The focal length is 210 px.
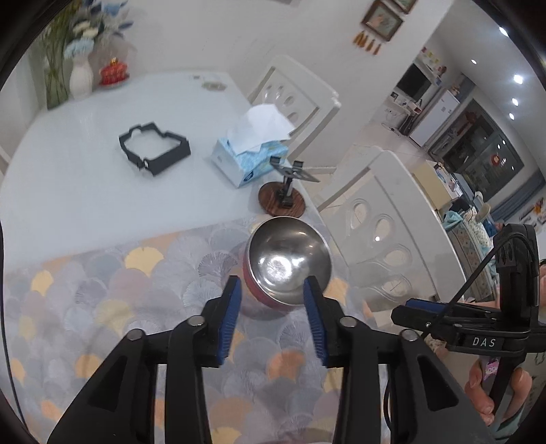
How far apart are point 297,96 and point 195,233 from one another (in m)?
0.483

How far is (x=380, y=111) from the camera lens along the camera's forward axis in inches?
126.95

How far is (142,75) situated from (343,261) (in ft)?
2.867

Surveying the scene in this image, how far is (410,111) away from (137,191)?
5.038 m

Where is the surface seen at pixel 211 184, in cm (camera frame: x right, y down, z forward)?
(-10.8, -7.9, 36.7)

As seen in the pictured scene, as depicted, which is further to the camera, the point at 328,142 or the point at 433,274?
the point at 328,142

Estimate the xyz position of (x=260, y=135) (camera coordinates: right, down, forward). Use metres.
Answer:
(-0.019, -0.168, 0.356)

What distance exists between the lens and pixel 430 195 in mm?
2351

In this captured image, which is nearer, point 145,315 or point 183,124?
point 145,315

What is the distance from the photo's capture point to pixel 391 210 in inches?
14.28

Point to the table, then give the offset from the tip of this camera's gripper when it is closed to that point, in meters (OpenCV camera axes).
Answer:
(102, 191), offset (-0.299, -0.100, 0.149)

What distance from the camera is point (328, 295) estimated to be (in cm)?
30.9

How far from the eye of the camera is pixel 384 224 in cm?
37.9

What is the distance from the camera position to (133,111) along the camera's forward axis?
404 mm

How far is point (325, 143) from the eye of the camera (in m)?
1.383

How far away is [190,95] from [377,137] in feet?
11.547

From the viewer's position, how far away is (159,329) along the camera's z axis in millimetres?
213
